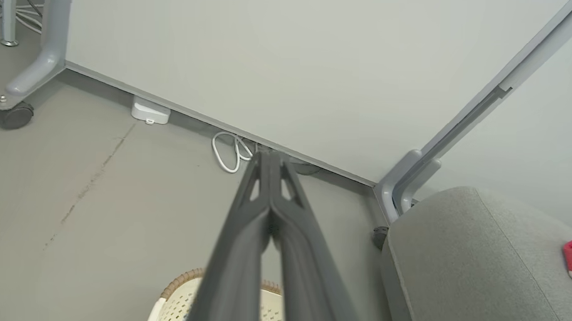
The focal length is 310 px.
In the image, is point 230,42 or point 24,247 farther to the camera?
point 230,42

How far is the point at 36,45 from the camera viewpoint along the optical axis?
2.507 ft

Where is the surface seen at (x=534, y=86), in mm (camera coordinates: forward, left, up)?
(746, -620, 185)

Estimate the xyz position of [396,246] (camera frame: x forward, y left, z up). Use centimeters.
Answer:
(69.5, -24.4, -18.9)

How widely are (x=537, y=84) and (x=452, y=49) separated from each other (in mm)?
262

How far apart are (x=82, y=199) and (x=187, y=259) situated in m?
0.22

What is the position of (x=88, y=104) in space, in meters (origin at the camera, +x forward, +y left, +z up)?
(0.719, 0.482, 0.137)

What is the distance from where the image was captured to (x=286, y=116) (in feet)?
2.59

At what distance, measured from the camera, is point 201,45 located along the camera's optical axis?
2.168 feet

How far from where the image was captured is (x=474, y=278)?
51.2cm

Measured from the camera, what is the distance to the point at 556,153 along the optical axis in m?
0.89

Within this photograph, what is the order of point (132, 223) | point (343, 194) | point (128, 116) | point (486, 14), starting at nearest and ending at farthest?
point (132, 223) < point (486, 14) < point (128, 116) < point (343, 194)

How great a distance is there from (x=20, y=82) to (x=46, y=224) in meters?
0.30

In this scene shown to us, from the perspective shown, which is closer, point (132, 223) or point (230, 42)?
point (132, 223)

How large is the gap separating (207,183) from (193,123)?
21.6cm

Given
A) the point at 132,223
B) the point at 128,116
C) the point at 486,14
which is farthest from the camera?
the point at 128,116

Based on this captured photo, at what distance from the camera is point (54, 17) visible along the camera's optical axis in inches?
23.45

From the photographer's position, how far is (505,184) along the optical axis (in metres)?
0.97

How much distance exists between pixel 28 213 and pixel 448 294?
0.72 metres

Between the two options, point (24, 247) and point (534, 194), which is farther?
point (534, 194)

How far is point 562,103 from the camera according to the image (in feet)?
2.54

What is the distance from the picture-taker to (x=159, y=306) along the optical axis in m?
0.35

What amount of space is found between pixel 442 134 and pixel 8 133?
1015 mm
